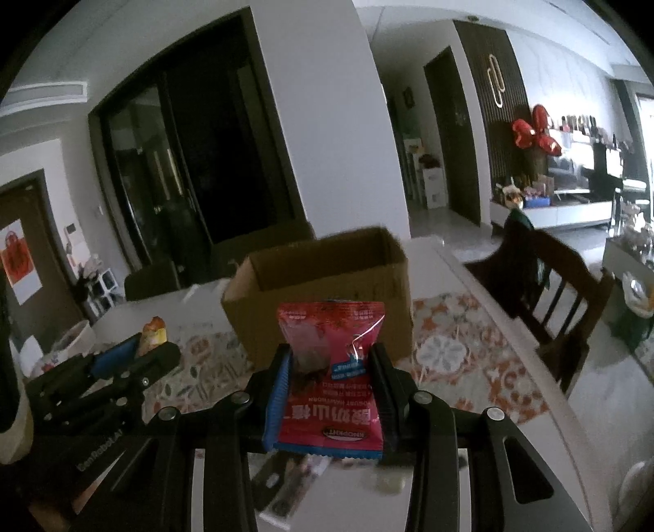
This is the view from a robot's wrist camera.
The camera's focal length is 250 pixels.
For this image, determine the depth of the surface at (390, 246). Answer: It's 35.7cm away.
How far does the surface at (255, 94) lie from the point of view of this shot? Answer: Around 117.8cm.
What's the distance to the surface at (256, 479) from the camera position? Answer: Roughly 21.0cm.
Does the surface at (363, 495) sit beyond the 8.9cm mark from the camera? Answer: Yes
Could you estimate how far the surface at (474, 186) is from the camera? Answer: Roughly 234.6cm from the viewpoint.
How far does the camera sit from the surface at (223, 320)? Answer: 55.2cm from the camera.
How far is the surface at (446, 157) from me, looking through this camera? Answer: Estimated at 281.8cm.
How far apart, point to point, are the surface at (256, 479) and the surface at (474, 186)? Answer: About 300.8cm, straight-line.
